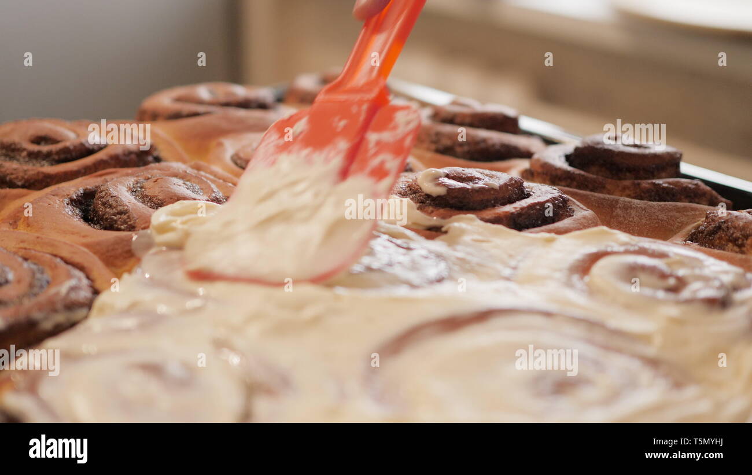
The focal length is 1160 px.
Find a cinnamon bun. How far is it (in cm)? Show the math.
Location: (529, 374)
Endpoints: (370, 371), (719, 401)
Apparent span = sqrt((719 - 370)^2 + (401 - 371)^2) = 350 px
Physical span ≈ 9.0 cm
Depth = focal length * physical span / apparent span = 1160 * 9.0 / 350 = 29.8 cm
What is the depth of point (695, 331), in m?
0.312
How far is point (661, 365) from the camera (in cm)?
30.4
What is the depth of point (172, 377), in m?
0.292
